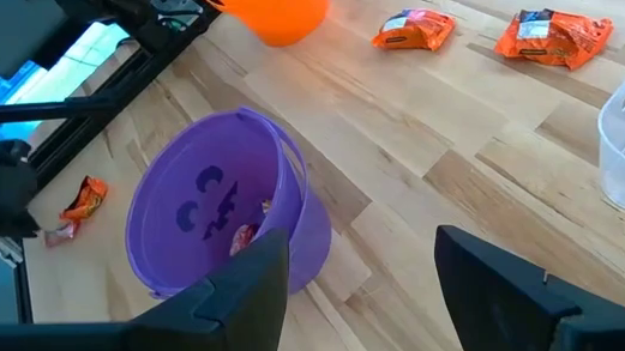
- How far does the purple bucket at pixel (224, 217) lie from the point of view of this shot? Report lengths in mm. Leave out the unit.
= 396
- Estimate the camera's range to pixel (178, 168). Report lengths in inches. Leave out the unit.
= 13.8
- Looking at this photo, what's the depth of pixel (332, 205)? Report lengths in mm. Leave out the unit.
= 374
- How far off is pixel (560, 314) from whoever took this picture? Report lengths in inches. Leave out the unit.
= 2.3
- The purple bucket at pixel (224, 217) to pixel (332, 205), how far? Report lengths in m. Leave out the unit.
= 0.110
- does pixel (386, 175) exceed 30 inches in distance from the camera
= No
